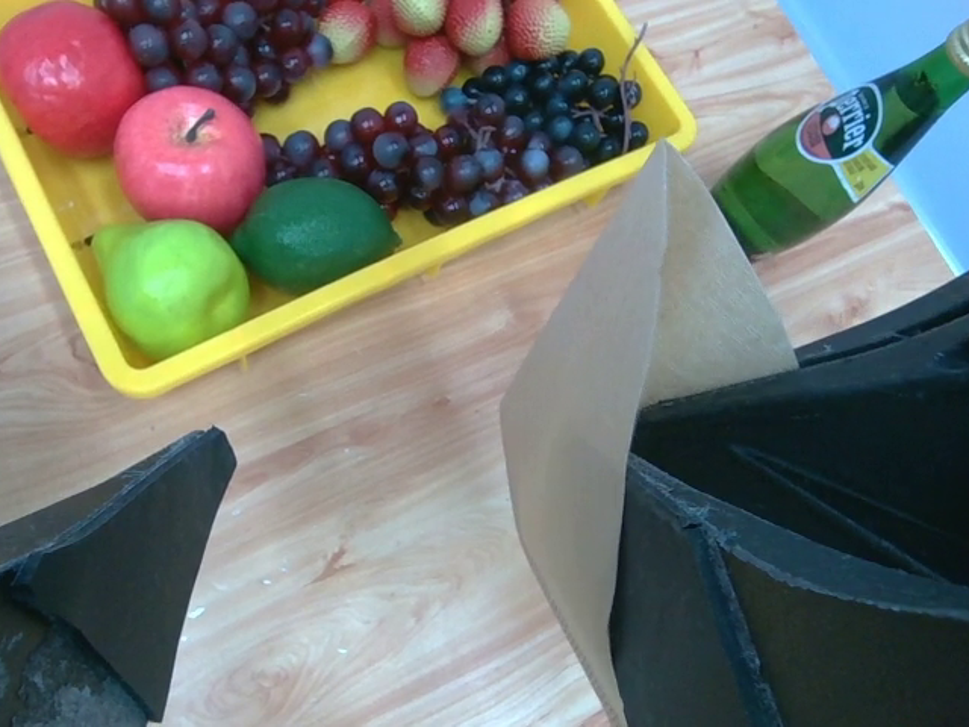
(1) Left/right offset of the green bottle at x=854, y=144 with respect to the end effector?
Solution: Right by 24.0 centimetres
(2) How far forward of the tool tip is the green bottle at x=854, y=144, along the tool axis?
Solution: 22.7 centimetres
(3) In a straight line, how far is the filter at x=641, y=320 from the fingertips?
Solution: 6.0 centimetres
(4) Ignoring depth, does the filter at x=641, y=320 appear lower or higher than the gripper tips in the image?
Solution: Higher
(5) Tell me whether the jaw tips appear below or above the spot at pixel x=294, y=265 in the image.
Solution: Below
